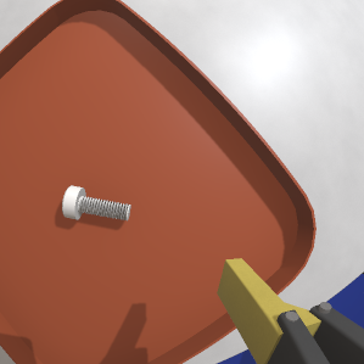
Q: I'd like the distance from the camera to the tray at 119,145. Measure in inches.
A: The depth is 7.6 in.
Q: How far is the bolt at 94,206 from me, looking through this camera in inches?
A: 6.9 in.
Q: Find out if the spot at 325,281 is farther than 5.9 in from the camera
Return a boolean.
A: true
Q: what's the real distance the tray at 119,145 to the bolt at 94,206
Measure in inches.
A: Straight line: 1.9 in.
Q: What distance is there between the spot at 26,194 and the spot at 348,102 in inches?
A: They're about 11.1 in apart.
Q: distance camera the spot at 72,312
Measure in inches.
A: About 7.4 in from the camera.
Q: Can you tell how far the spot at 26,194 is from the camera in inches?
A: 7.4 in or so.
